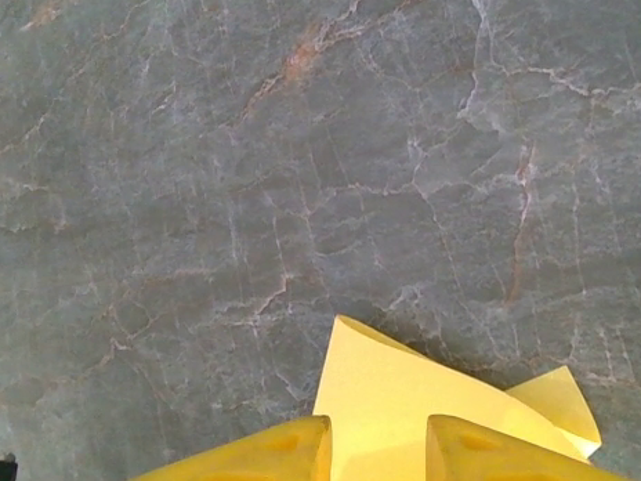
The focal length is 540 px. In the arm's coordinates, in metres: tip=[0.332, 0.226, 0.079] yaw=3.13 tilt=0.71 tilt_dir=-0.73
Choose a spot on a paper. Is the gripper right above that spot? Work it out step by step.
Paper: at (388, 389)
Where the gripper would land: (505, 368)
Gap right in the image ≈ -0.035 m
Gap up in the image ≈ -0.010 m
Image right, in the arm's axes = (cos(yaw), sin(yaw)) = (cos(3.13), sin(3.13)) = (-1.000, 0.012)
Image up, in the arm's axes = (-sin(yaw), cos(yaw)) = (-0.012, -1.000)
Move = gap right × image right + gap up × image up = -0.035 × (-1.000, 0.012) + (-0.010) × (-0.012, -1.000) = (0.035, 0.010) m
New position = tip + move = (0.332, 0.226) + (0.035, 0.010) = (0.367, 0.236) m
Length of the move = √(0.035² + 0.010²) = 0.036 m
Lined up (within 0.02 m)? 0.036 ≥ 0.02, so no
